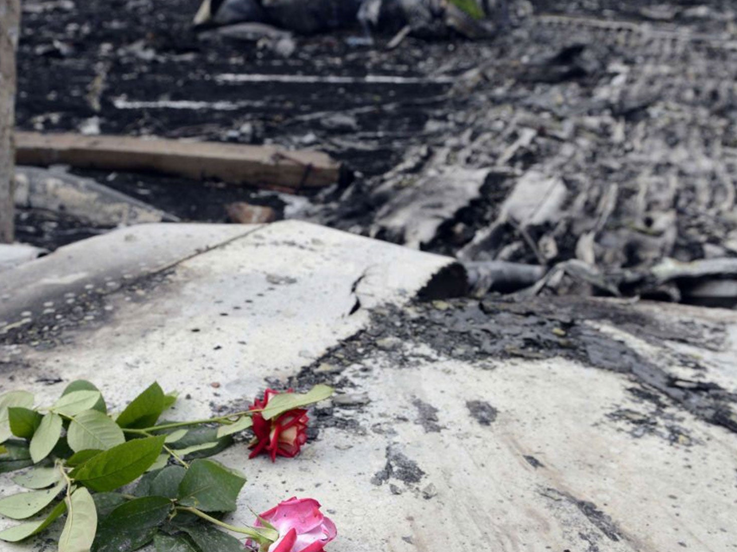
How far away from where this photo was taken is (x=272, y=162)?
4.56m

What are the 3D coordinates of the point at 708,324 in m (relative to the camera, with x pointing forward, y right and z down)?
(2.57, 1.12, 0.16)

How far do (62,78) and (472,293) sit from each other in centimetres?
589

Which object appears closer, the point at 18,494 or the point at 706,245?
the point at 18,494

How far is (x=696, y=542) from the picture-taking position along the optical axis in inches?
55.8

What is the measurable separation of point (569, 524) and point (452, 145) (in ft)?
13.1

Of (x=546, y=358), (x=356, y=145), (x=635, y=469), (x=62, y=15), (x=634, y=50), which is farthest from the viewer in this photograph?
(x=62, y=15)

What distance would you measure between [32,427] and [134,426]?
0.19 meters

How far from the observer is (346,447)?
1.56 m

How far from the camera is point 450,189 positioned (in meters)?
4.10

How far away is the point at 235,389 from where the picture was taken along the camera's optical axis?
1745mm

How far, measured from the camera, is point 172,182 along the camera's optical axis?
4680mm

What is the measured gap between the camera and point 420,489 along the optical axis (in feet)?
4.78

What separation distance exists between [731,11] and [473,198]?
9203 mm

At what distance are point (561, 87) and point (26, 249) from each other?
5.19m

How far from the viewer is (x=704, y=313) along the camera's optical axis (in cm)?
270

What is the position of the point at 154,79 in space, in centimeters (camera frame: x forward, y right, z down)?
(736, -209, -190)

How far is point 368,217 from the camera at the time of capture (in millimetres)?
3940

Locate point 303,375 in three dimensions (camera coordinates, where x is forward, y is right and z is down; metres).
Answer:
(1.86, -0.16, 0.25)

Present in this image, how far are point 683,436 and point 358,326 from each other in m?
0.87

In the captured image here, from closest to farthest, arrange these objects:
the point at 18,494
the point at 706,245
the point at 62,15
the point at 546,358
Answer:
the point at 18,494, the point at 546,358, the point at 706,245, the point at 62,15

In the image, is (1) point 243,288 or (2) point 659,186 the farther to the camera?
(2) point 659,186

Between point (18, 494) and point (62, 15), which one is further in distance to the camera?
point (62, 15)
